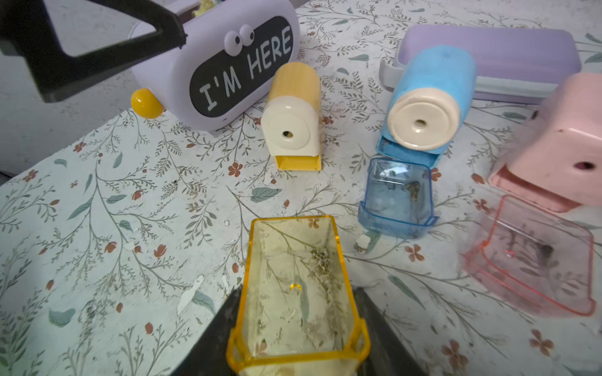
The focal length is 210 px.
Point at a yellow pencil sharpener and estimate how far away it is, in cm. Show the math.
Pixel: (291, 110)
Edge pixels: (262, 116), (319, 116)
Apparent size = 319 - 262 = 57 px
True size ≈ 4.5 cm
Distance = focal length × true size / apparent size = 210 × 4.5 / 57 = 16.6 cm
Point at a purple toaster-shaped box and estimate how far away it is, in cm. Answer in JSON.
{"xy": [525, 60], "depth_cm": 21.3}
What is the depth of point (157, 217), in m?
0.222
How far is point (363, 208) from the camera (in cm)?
16.7
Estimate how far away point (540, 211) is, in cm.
17.7
